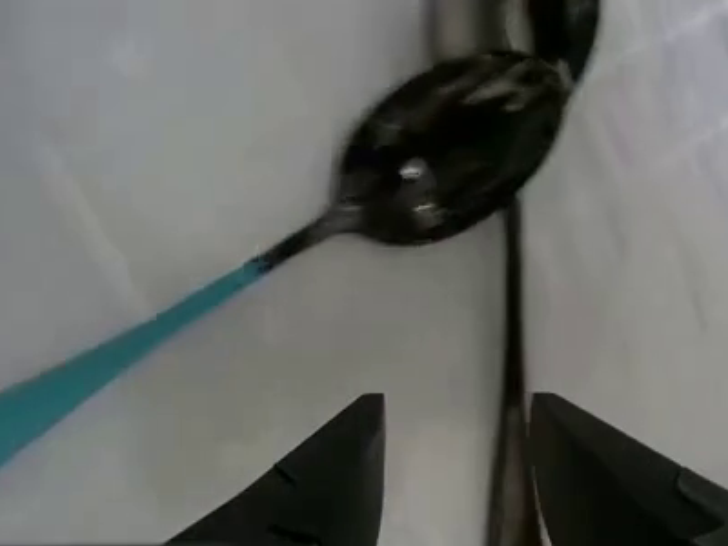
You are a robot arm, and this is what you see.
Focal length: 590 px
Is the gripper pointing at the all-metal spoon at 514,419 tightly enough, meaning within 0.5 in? No.
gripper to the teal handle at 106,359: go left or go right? Left.
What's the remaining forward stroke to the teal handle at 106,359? Approx. 3.7 cm.
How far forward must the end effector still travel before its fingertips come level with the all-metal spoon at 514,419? Approx. 4.1 cm.
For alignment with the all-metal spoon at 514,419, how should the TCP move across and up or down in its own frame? Right 1.4 cm; down 2.2 cm.
